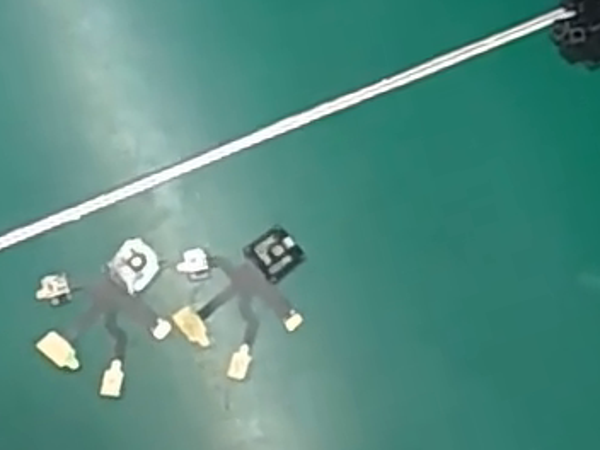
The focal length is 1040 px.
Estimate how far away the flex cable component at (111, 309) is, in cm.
25.2
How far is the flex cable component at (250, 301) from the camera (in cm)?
25.6
